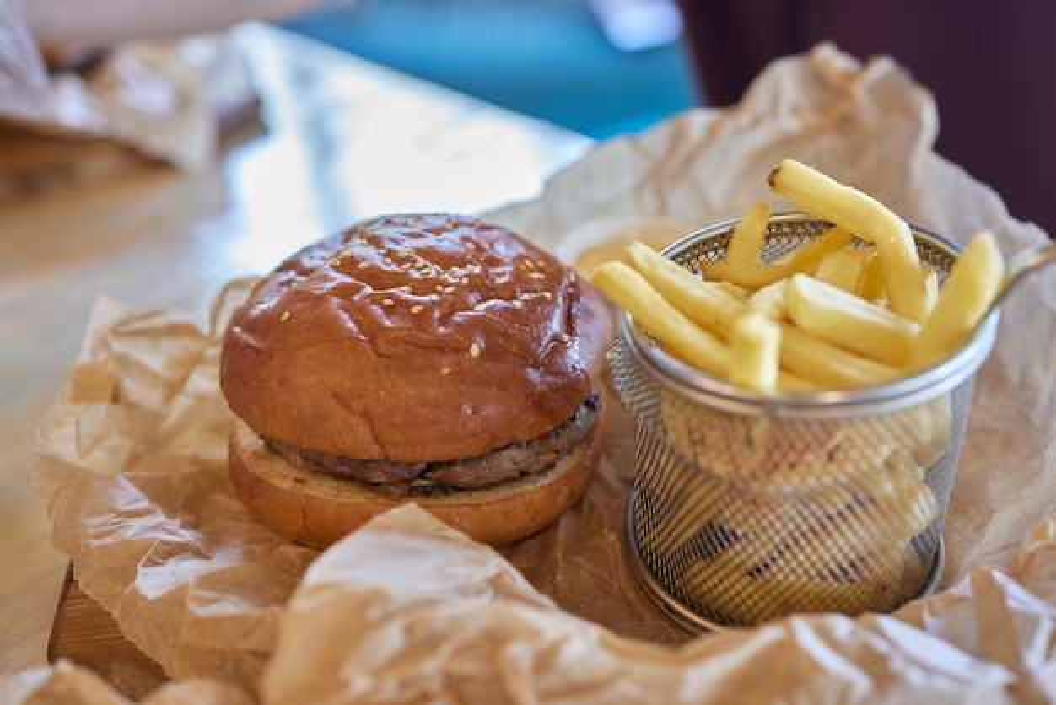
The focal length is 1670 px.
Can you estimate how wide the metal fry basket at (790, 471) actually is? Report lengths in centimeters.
8.7 centimeters or so.
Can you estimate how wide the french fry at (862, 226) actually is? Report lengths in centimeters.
1.0 centimeters or so.
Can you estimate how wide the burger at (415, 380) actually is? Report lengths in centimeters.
10.2 centimeters or so.
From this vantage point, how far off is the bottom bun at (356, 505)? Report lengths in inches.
Roughly 17.6 inches.
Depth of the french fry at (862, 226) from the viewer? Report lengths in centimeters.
Its depth is about 41.3 centimeters.
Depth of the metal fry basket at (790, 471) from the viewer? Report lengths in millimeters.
It's about 397 millimeters away.
